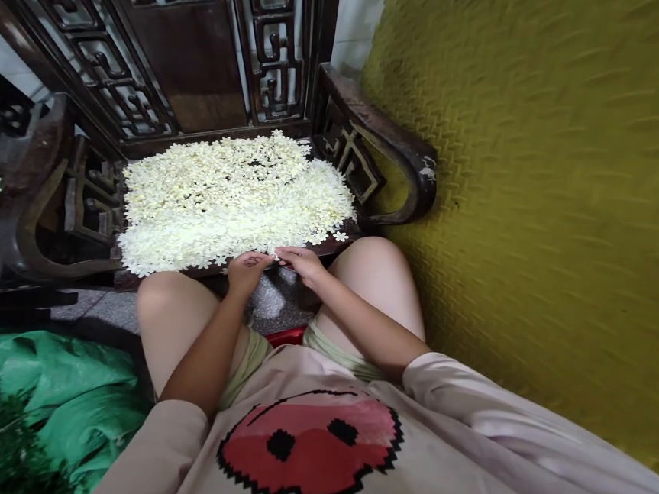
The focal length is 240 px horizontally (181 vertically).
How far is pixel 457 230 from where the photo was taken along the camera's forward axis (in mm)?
401

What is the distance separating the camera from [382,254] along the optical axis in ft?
1.510

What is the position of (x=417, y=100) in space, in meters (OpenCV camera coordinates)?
(0.142, -0.323, 0.427)

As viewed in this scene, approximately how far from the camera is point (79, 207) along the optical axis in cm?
35.1

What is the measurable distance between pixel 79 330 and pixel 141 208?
2.189ft

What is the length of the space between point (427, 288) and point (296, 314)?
1.575ft

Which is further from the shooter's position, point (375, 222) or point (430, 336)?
point (375, 222)

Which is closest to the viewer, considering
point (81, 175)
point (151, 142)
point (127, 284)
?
point (81, 175)

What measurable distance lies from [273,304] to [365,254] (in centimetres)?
50.3

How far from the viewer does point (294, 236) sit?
21.27 inches

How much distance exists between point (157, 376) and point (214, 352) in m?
0.131

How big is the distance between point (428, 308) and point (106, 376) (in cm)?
63.6

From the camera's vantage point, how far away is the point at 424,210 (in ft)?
1.378

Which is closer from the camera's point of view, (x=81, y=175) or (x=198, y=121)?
(x=81, y=175)

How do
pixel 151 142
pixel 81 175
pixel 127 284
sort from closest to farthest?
pixel 81 175 → pixel 127 284 → pixel 151 142

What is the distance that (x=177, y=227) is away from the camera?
1.434 ft

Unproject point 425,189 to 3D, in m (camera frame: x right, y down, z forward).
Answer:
(0.136, -0.112, 0.387)

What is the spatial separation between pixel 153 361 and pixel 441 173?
587mm

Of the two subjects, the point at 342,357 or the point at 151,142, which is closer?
the point at 342,357

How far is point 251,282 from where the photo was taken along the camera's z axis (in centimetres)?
38.9

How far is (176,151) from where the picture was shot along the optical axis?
544 millimetres

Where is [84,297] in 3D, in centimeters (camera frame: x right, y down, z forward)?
(-85.9, 24.1, 69.9)

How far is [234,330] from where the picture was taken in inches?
13.88
